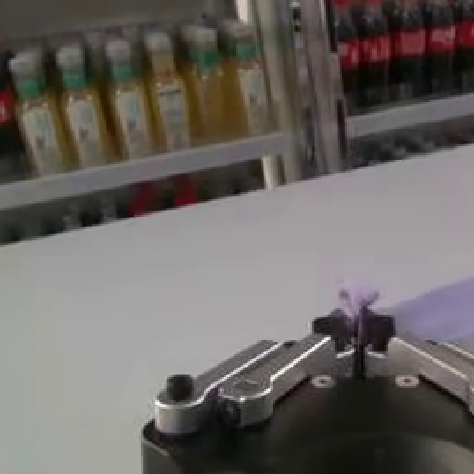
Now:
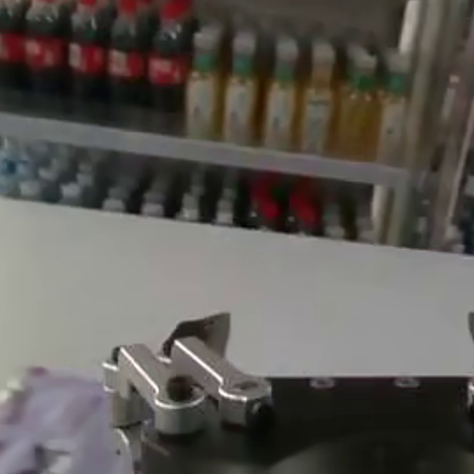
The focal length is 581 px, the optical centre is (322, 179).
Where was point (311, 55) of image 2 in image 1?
[145, 47]
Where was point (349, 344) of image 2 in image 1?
[266, 291]
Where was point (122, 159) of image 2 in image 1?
out of view
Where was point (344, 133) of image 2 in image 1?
[207, 115]
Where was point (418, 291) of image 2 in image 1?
[325, 218]
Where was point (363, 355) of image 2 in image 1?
[285, 296]
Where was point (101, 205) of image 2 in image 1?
out of view
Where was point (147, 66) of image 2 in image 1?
out of view
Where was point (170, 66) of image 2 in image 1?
out of view
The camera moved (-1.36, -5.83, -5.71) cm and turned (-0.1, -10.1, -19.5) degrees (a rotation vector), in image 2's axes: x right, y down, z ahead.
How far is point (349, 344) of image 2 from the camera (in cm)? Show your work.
In image 1: (266, 291)
Lens distortion: small
With the camera's turn undone = (266, 291) rotated by (0.1, 10.1, 19.5) degrees = (333, 281)
Shift in y = 281 - 344 = -63 px
Pixels from centre = 281 - 179 = 102 px
Depth = (focal length * move down - pixels from centre * move ahead) / shift = (581 * (-5.83) - 102 * (-5.71)) / (-63) = (-3387.23 - (-582.42)) / (-63) = -2804.81 / (-63) = 44.5 cm
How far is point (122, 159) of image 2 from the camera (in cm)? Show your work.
In image 1: out of view, so can't triangulate
Estimated depth: about 130.8 cm
